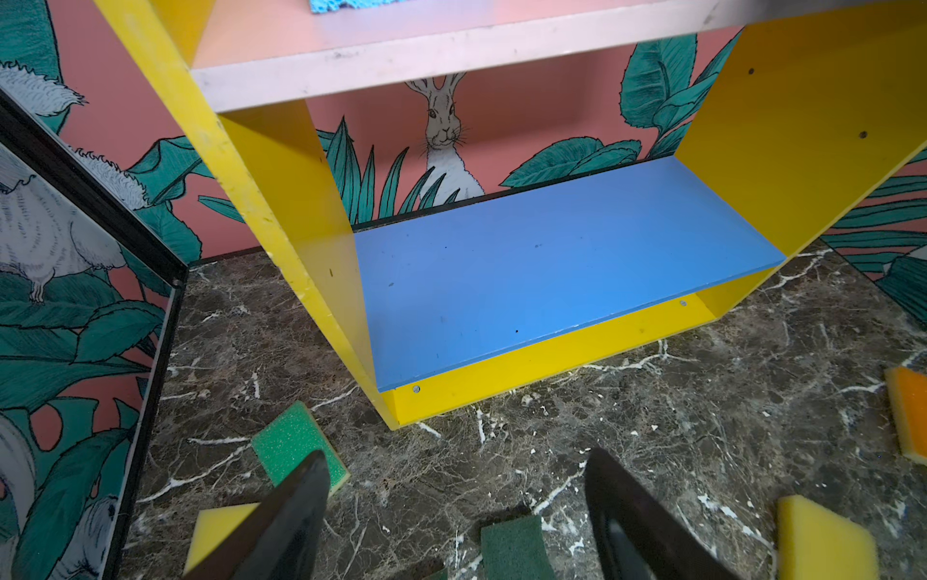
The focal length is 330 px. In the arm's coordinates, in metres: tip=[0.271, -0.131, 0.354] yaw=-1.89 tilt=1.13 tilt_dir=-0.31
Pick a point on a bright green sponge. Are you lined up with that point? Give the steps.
Bright green sponge: pixel (291, 438)
Spot straight below the gripper: (456, 532)
Error right in the image ≈ -0.206 m
Error up in the image ≈ 0.091 m
Image right, in the arm's axes = (cos(yaw), sin(yaw)) = (cos(-1.89), sin(-1.89)) = (-0.314, -0.949)
Image up, in the arm's axes = (-sin(yaw), cos(yaw)) = (0.949, -0.314)
Move = error right * image right + error up * image up = -0.206 * (-0.314, -0.949) + 0.091 * (0.949, -0.314) = (0.151, 0.167) m
Goal = tip + move = (0.271, -0.131) + (0.151, 0.167) = (0.422, 0.036) m
Length of the move = sqrt(0.151^2 + 0.167^2) = 0.225 m
Lined up (within 0.02 m)? 0.225 >= 0.02, so no
